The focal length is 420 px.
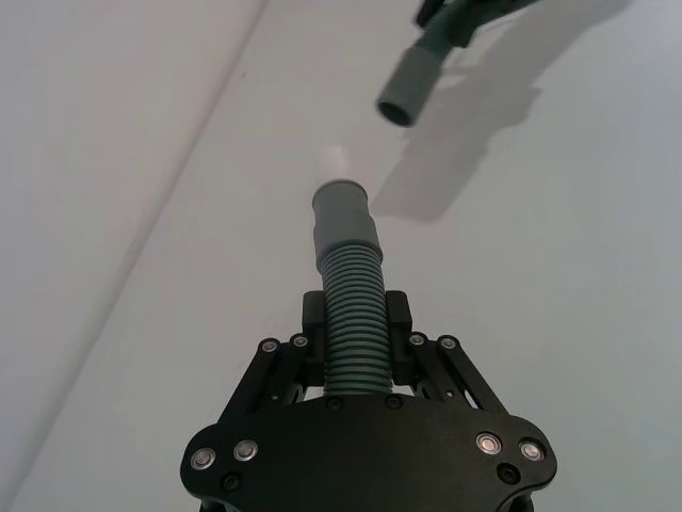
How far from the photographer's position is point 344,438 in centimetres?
9.2

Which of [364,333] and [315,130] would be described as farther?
[315,130]

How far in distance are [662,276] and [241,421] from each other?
210mm

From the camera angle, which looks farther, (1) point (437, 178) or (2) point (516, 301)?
(1) point (437, 178)

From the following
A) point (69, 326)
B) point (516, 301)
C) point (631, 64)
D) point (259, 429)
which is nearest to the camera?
point (259, 429)

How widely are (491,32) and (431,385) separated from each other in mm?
386

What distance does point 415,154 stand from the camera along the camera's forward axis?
1.111 feet

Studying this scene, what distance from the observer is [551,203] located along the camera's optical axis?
25.6cm

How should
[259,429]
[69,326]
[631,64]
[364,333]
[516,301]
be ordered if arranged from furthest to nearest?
[69,326]
[631,64]
[516,301]
[364,333]
[259,429]

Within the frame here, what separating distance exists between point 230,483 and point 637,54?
378 mm

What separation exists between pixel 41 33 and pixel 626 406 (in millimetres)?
578

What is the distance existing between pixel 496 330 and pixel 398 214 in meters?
0.115

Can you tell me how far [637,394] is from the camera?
0.173 meters

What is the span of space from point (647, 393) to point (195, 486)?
0.591 ft

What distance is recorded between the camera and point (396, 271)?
0.874 feet

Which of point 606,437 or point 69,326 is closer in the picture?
point 606,437

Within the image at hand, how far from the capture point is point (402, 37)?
0.472 meters

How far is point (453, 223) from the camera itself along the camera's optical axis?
27.5 centimetres

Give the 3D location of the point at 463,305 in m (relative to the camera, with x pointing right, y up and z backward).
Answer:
(0.068, -0.026, -0.232)

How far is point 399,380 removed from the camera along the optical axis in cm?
14.2

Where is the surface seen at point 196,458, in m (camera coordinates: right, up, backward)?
(-0.031, -0.043, -0.089)

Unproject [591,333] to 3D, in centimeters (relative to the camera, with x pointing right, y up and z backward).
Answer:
(11.9, -3.6, -19.6)

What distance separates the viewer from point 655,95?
27.5 cm
